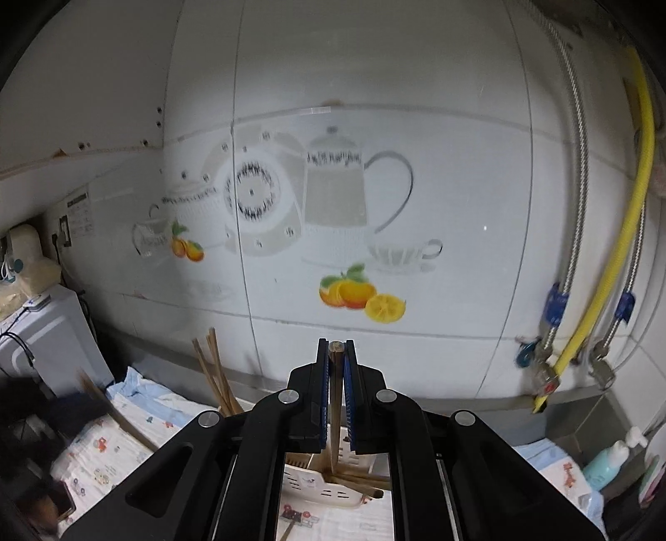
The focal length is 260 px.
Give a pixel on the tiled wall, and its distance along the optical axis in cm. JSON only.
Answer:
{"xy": [375, 187], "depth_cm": 23.7}

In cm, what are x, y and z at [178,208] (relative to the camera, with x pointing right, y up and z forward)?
(-20.8, 10.2, 29.2)

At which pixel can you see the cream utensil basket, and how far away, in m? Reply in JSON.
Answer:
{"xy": [329, 487], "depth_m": 0.224}

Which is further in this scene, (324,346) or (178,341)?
(178,341)

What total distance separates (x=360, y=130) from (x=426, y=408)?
35.4 centimetres

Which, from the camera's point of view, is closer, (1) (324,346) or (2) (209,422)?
(2) (209,422)

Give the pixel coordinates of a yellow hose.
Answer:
(616, 258)

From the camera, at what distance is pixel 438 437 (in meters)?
0.07

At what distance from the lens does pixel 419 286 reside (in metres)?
0.27

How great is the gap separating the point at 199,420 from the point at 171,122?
0.36 metres

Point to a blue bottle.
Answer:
(606,462)

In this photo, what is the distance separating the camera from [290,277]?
11.63 inches

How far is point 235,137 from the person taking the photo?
24.2cm

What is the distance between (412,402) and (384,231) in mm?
198

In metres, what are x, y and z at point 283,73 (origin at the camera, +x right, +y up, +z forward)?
(-0.053, 0.226, 0.203)

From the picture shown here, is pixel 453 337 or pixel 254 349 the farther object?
pixel 254 349

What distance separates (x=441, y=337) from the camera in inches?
11.19

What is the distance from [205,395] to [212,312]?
17.7 centimetres

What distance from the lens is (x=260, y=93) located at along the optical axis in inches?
8.49

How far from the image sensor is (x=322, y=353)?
0.11 m

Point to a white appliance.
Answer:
[38, 341]

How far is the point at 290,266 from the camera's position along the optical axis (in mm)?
290
